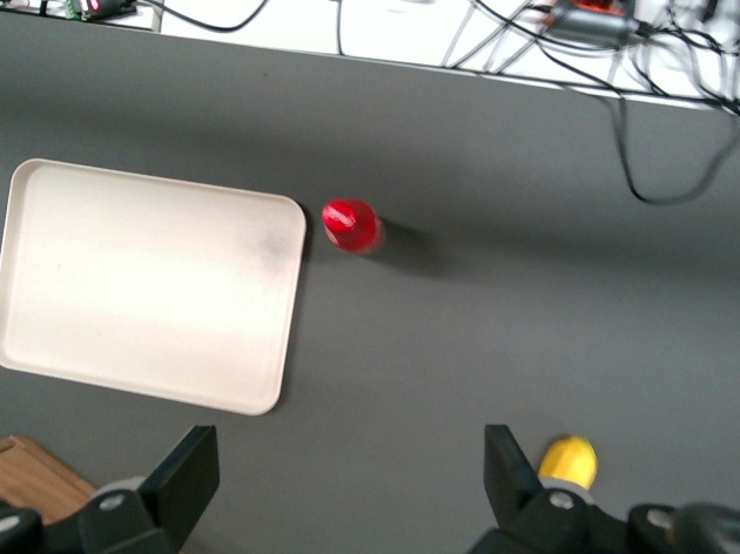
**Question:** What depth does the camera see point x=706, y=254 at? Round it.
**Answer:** 52 cm

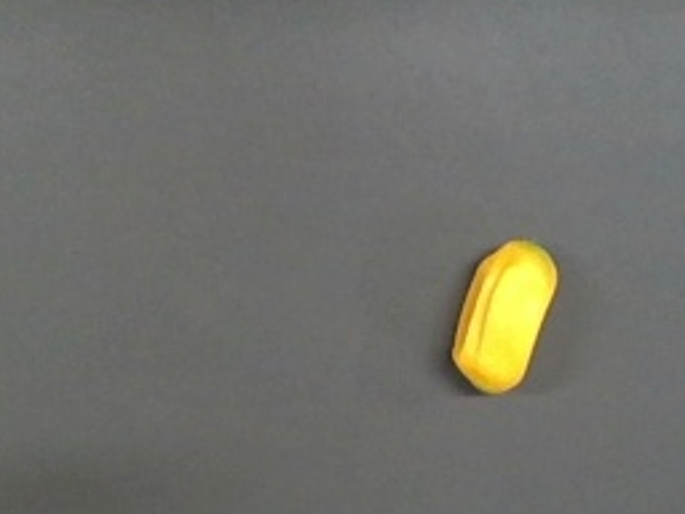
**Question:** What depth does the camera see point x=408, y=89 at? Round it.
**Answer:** 57 cm

